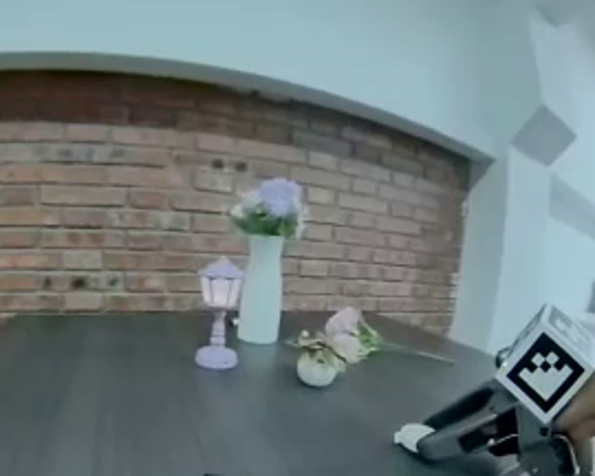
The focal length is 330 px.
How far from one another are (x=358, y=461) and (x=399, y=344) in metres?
0.549

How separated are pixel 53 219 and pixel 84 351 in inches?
17.36

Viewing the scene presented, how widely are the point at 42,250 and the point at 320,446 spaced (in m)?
0.822

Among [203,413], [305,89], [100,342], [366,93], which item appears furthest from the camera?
[366,93]

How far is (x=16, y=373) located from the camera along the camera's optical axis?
1.158 feet

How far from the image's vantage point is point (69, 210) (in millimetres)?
753

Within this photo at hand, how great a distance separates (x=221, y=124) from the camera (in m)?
0.971

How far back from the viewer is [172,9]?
773mm

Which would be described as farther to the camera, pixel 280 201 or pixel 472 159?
pixel 472 159

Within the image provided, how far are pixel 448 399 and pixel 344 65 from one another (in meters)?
0.924

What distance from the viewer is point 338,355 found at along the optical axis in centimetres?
50.9

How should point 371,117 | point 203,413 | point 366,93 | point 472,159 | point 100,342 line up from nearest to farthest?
1. point 203,413
2. point 100,342
3. point 366,93
4. point 371,117
5. point 472,159

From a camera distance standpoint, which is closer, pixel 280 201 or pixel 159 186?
pixel 280 201

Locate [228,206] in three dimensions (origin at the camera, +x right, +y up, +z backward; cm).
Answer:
(-19.8, 9.7, -97.9)

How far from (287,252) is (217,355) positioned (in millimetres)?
576

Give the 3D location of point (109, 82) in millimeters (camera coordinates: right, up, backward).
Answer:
(-483, 457, -810)

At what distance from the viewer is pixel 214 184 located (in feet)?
3.145

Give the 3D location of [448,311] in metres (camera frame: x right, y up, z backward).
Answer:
(0.677, -0.300, -1.480)

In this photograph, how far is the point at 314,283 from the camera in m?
1.126

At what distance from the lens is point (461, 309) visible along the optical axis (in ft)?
4.837

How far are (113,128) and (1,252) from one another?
1.508 feet

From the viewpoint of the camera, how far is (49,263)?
0.719m
